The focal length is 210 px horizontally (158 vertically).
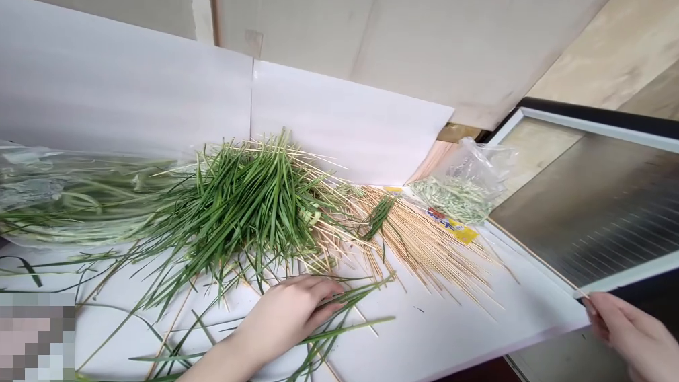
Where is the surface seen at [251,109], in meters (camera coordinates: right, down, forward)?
(-0.193, -0.241, 0.481)

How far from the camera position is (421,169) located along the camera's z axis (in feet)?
2.46

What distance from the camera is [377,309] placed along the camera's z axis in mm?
348

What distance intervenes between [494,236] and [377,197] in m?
0.37

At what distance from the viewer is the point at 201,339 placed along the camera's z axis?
26.3cm

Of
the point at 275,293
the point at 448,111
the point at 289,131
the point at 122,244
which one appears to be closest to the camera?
the point at 275,293

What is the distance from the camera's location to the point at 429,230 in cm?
55.2

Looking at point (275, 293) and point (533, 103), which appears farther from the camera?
point (533, 103)

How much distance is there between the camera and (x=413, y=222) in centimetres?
56.9

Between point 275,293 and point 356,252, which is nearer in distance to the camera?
point 275,293

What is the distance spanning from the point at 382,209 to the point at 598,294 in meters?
0.40

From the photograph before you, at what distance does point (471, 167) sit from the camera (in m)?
0.58

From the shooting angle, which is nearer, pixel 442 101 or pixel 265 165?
pixel 265 165

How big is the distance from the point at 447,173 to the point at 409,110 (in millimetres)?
259

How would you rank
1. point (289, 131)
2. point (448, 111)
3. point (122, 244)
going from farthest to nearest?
point (448, 111) > point (289, 131) > point (122, 244)

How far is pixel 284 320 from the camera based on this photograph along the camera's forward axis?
0.23 m

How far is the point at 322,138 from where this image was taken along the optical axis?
1.909 feet

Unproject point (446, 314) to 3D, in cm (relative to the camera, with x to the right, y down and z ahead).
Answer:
(18.5, 28.0, 36.1)

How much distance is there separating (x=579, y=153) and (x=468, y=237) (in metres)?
0.39

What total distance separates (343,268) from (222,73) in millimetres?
544

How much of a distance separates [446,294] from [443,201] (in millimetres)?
347

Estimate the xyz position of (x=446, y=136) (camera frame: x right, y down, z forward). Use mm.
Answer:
(371, -252, 727)

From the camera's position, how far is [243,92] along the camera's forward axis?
457 mm
